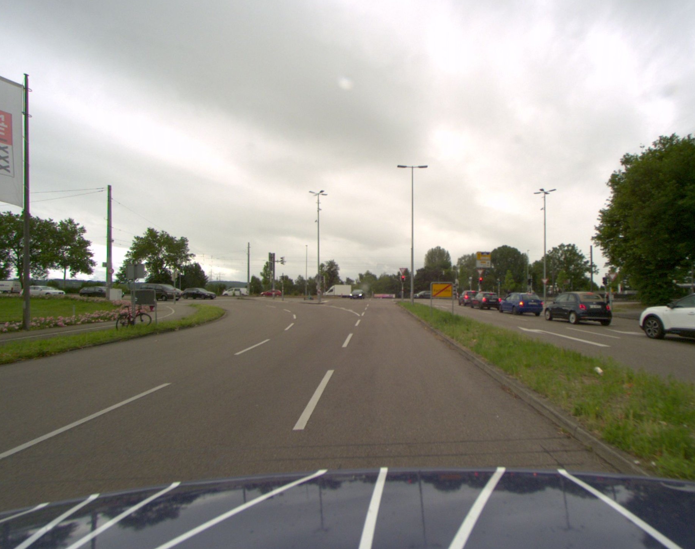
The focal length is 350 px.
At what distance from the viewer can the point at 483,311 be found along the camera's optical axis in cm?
2441

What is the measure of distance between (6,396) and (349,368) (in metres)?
6.22

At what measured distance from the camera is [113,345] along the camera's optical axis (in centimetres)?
1314

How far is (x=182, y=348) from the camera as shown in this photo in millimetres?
11883

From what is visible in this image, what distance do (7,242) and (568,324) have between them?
325 feet

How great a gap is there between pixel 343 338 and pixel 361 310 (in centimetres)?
1473

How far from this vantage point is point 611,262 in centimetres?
3478

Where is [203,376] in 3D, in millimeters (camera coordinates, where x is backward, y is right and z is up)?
(-7614, -2977, -2191)

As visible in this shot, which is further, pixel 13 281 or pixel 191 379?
pixel 13 281

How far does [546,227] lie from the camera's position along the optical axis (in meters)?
41.3

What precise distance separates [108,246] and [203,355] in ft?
115

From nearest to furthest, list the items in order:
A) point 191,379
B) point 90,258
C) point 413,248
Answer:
1. point 191,379
2. point 413,248
3. point 90,258

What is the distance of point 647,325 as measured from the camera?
32.1 ft

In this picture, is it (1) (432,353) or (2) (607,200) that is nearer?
(1) (432,353)

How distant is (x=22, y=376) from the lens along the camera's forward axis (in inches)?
339

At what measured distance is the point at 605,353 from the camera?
771cm

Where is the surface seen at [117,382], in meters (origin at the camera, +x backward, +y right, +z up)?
(-7.52, -4.60, -2.23)

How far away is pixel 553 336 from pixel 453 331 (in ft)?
10.9

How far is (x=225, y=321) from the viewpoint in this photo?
21.6 meters

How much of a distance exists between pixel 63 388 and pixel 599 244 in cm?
4281

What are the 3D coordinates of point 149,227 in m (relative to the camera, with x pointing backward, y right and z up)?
(-82.39, -42.68, 9.90)

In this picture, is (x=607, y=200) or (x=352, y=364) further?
(x=607, y=200)

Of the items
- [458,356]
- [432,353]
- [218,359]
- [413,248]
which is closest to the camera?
[458,356]
